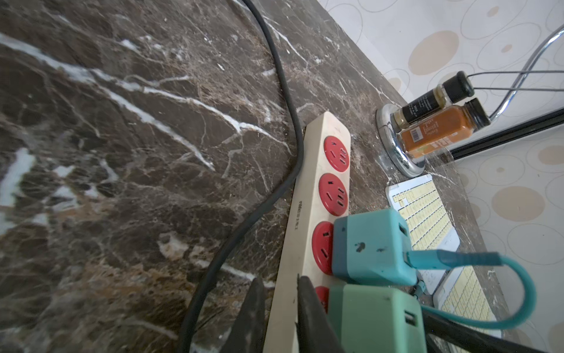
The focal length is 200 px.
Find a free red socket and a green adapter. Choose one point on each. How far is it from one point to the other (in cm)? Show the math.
Free red socket: pixel (333, 147), depth ≈ 19.8 cm
Green adapter: pixel (374, 315), depth ≈ 9.9 cm
Gap across the image ≈ 9.2 cm
Depth gap = 19.8 - 9.9 = 9.9 cm
Straight-line distance = √(gap across the image² + depth gap²) = √(9.2² + 9.9²) = 13.5 cm
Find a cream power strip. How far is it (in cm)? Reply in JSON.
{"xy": [320, 199], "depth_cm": 16.4}
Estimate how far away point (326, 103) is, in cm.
28.4
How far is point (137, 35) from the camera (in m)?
0.146
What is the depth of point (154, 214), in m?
0.116
